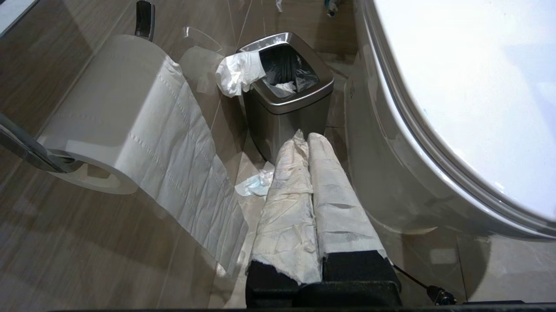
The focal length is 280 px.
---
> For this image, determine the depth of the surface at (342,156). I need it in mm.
Approximately 861 mm
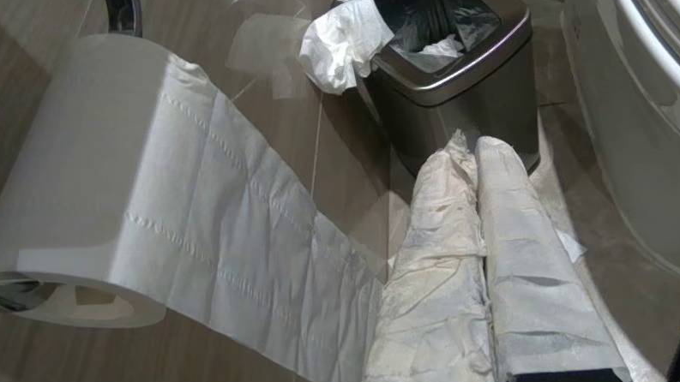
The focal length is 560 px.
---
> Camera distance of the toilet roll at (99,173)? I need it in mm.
Approximately 208 mm
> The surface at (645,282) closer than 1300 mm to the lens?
Yes
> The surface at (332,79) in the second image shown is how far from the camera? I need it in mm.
Approximately 637 mm
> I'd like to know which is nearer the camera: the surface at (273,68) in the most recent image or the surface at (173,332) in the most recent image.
The surface at (173,332) in the most recent image
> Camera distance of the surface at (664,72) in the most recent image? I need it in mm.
Approximately 374 mm
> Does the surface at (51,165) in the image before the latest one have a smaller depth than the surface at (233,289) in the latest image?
Yes
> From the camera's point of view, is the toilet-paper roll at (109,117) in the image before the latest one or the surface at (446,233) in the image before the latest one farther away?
The surface at (446,233) in the image before the latest one
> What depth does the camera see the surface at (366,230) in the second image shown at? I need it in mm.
Approximately 773 mm
